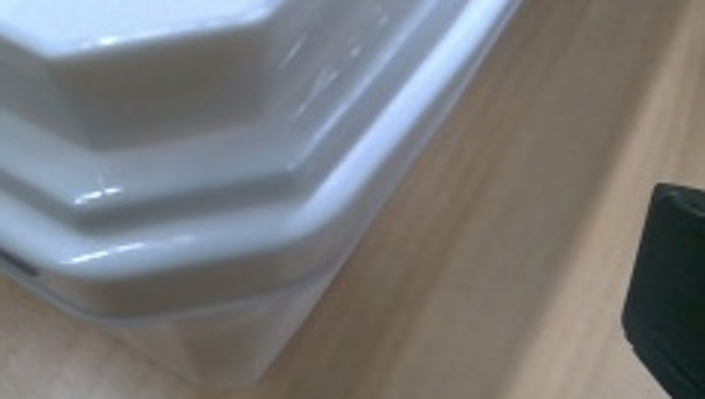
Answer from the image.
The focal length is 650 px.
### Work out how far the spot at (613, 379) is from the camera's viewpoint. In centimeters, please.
18.2 cm

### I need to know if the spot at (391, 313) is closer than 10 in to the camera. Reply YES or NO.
YES

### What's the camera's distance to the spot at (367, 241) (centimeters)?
19.0 cm

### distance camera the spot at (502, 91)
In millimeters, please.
220 mm

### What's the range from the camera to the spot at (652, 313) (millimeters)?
86 mm

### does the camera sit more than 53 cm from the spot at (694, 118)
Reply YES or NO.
NO

